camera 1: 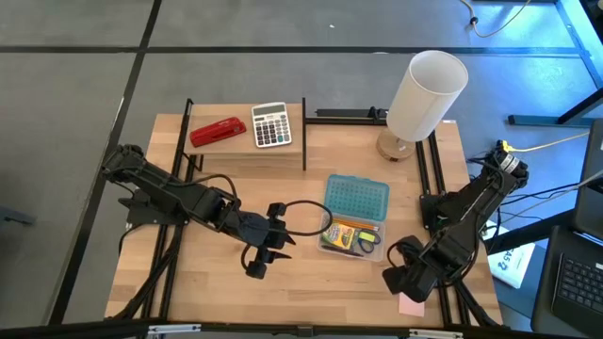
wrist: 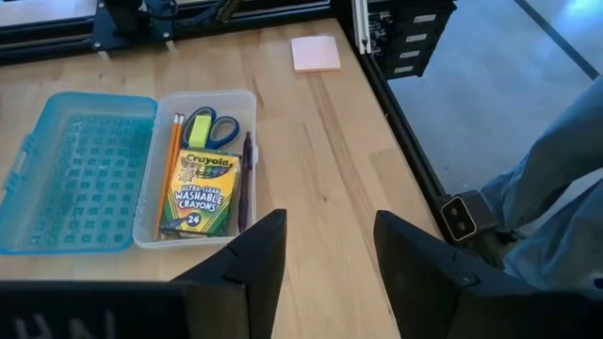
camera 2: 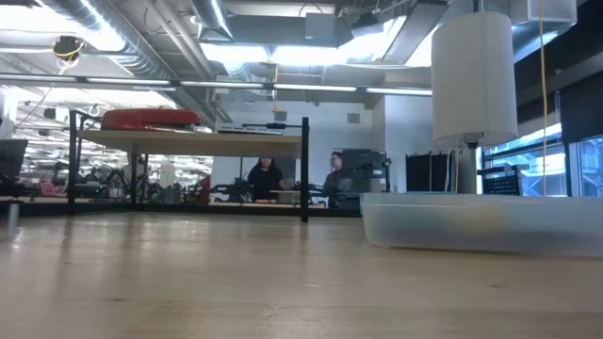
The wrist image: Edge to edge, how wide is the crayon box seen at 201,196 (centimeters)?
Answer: 7.6
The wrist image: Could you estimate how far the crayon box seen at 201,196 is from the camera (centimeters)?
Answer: 34.5
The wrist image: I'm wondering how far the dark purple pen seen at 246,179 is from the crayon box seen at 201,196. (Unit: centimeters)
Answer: 6.0
